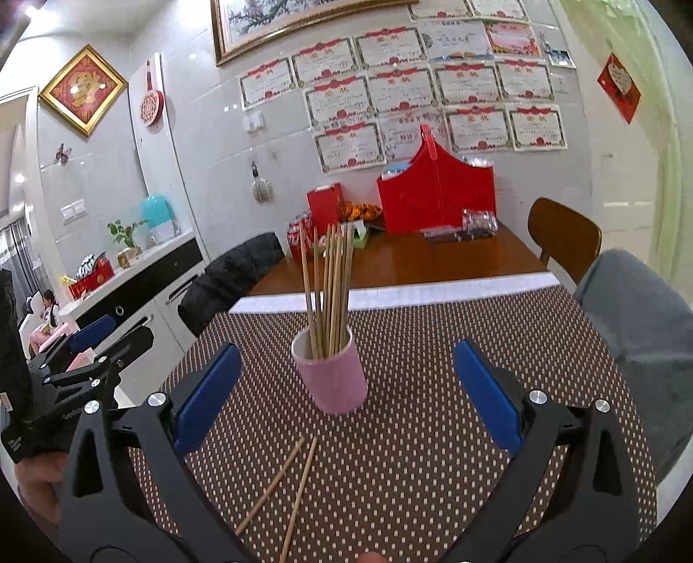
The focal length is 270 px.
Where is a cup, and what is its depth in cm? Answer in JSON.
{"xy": [335, 383], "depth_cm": 30.7}
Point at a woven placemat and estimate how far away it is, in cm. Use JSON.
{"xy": [405, 470], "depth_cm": 23.4}
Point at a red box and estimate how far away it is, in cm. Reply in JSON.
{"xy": [432, 192], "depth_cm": 84.1}
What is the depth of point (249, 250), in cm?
92.4
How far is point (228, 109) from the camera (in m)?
1.029
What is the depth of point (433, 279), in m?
0.607
